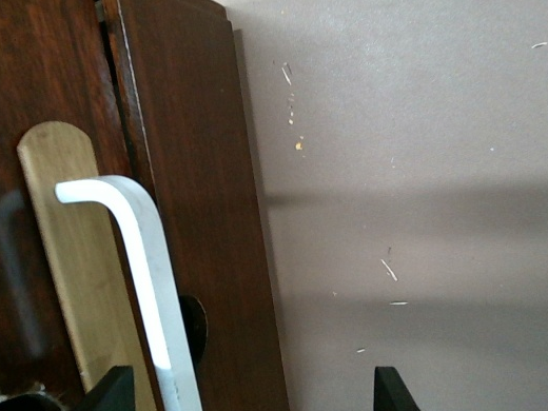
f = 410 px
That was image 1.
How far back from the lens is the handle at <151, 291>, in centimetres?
13.4 cm.
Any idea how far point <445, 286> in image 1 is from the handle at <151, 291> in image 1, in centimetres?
19.3 cm.
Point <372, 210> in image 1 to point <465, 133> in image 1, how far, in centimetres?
7.0 cm.
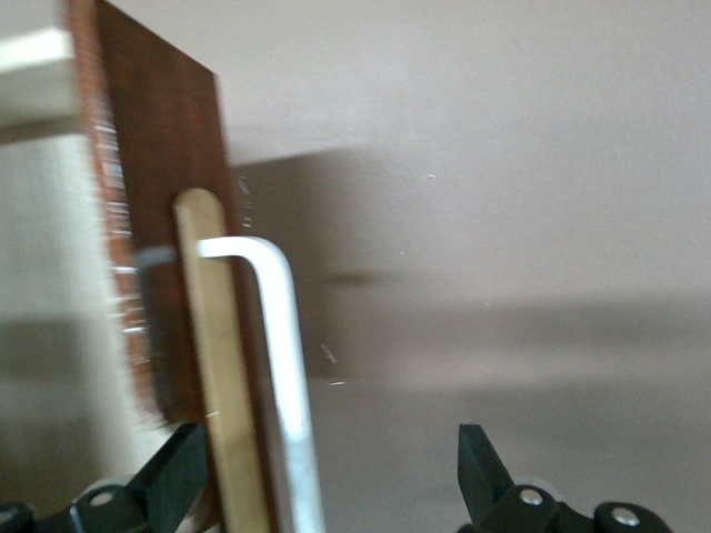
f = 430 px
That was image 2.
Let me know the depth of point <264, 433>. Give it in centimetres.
19.8 cm.
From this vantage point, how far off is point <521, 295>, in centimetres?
29.1 cm.
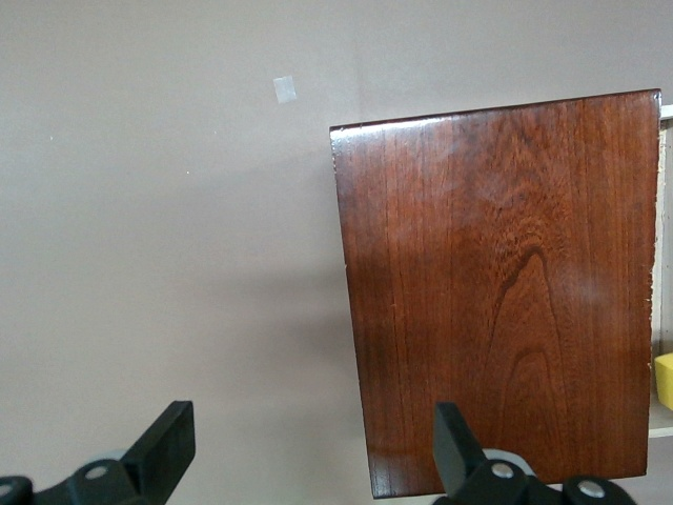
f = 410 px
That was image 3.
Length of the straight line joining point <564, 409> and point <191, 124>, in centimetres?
52.5 cm.
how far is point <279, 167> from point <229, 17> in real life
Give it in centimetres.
19.1 cm.
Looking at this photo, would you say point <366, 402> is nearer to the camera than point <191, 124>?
Yes.
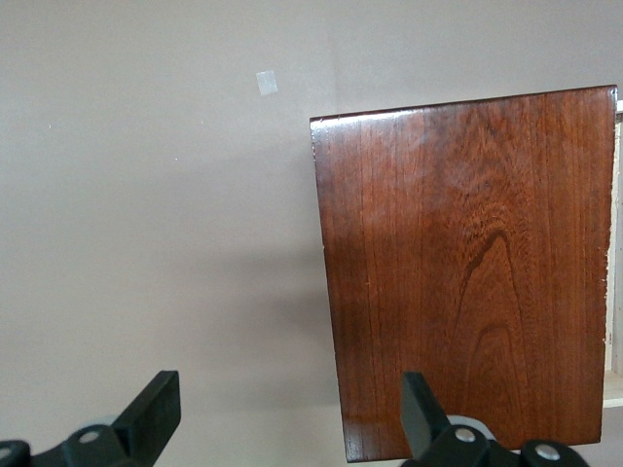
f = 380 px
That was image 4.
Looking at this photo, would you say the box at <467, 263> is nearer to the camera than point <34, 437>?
Yes.
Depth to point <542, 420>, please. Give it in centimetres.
37.3 cm.
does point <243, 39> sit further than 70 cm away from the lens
No.
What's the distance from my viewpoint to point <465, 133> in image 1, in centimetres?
23.1 cm.
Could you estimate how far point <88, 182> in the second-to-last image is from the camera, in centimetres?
54.2 cm.
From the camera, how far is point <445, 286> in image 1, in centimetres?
25.4 cm.
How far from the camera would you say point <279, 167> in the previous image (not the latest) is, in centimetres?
53.3 cm.
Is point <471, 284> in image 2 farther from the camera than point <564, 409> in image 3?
No.
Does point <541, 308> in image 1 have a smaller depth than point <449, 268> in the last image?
Yes.
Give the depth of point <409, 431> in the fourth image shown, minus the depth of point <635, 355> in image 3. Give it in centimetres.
-21.8 cm.
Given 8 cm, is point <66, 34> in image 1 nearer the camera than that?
No.
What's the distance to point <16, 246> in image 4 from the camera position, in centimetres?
56.6 cm.
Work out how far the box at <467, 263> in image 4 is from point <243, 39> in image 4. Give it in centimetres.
40.5 cm.
